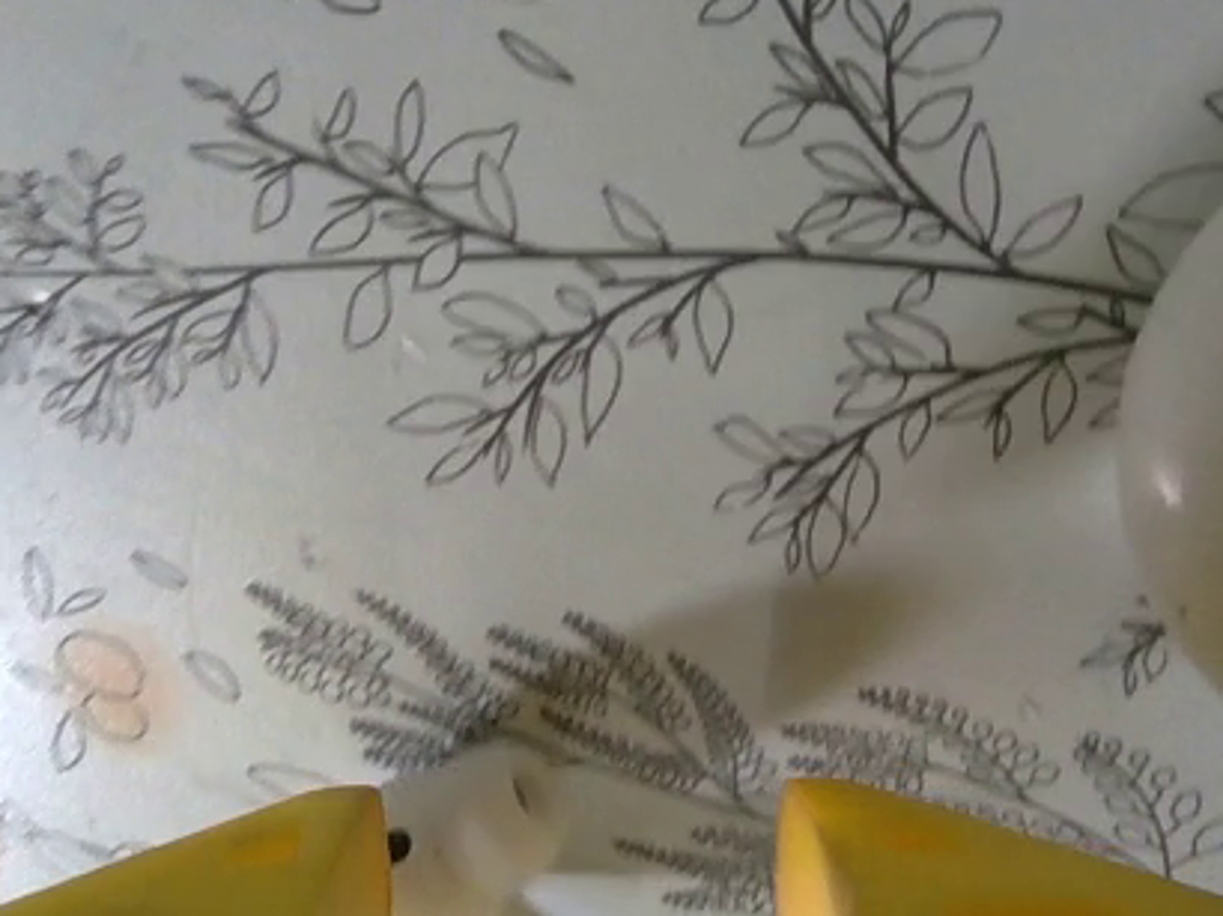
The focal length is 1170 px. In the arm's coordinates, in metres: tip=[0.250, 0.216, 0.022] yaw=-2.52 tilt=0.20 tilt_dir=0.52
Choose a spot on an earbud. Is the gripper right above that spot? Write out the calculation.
Earbud: at (478, 827)
Spot straight below the gripper: (609, 733)
Offset right in the image: about -0.010 m
Offset up in the image: about -0.003 m
Image right, in the arm's axes = (cos(yaw), sin(yaw)) = (cos(-2.52), sin(-2.52)) = (-0.813, -0.582)
Image up, in the arm's axes = (-sin(yaw), cos(yaw)) = (0.582, -0.813)
Move = offset right * image right + offset up * image up = -0.010 * (-0.813, -0.582) + (-0.003) * (0.582, -0.813) = (0.006, 0.008) m
New position = tip + move = (0.250, 0.216) + (0.006, 0.008) = (0.256, 0.224) m
Length of the move = sqrt(0.006^2 + 0.008^2) = 0.010 m
Lined up (within 0.02 m)? 0.010 < 0.02, so yes
